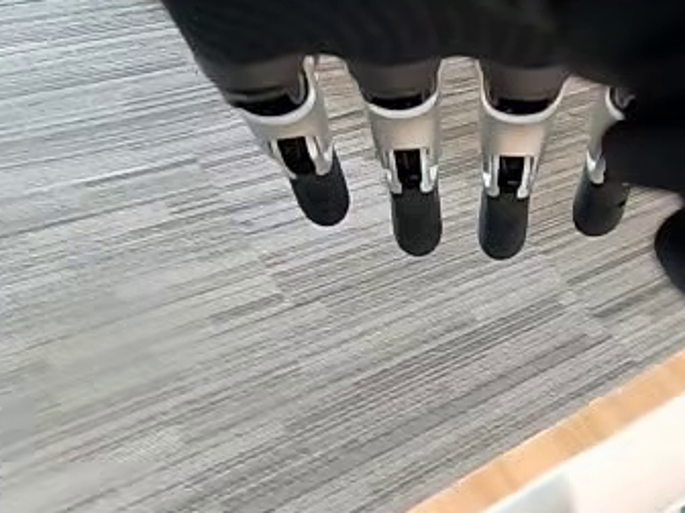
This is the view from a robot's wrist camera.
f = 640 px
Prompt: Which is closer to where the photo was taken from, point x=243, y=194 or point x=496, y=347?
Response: point x=496, y=347

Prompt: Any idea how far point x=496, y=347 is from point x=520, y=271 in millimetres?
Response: 122

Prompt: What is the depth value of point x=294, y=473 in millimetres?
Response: 635

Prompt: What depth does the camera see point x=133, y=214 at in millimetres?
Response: 852

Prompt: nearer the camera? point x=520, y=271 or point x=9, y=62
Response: point x=520, y=271

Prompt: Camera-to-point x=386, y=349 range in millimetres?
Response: 740

